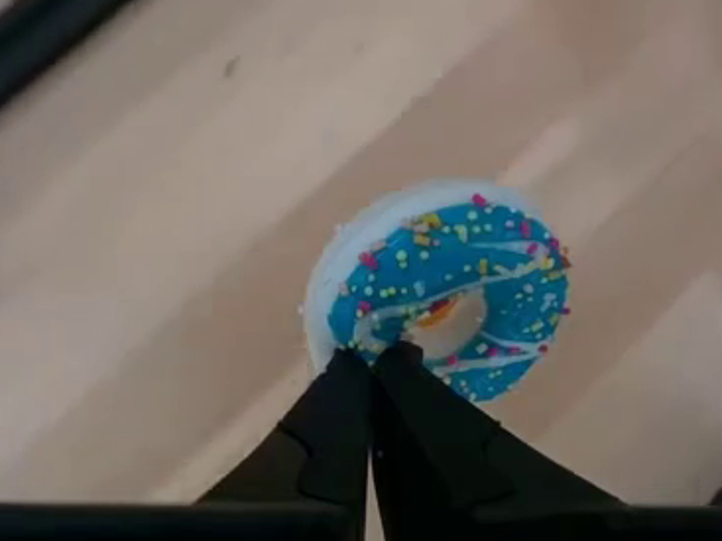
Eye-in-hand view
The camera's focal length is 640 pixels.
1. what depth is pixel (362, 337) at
Roughly 10.6 centimetres.
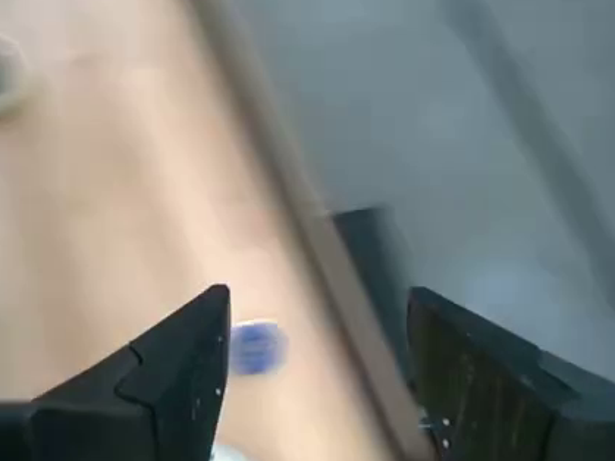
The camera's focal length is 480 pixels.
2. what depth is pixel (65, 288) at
Roughly 40.8 centimetres.
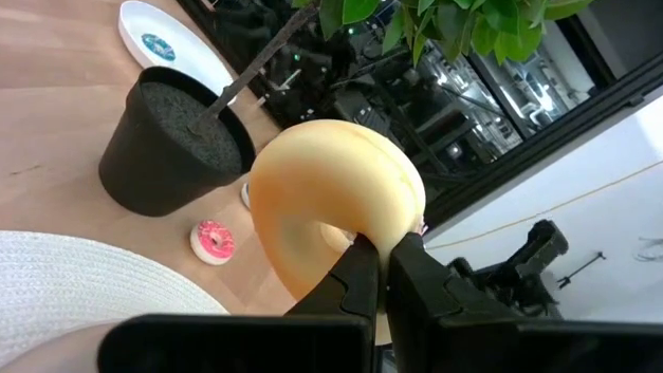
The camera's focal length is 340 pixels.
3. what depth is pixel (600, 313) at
Roughly 266.7 centimetres.
